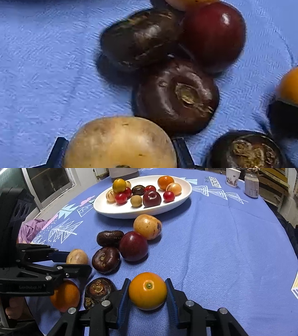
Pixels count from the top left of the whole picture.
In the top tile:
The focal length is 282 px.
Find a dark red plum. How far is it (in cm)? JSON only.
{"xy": [214, 34], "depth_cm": 13.9}
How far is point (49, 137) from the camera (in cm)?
13.0
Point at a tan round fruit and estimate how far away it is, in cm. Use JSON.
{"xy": [120, 166], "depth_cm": 9.6}
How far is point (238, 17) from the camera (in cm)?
14.4
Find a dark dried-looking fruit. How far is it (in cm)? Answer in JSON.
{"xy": [248, 167], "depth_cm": 11.7}
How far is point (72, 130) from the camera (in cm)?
13.4
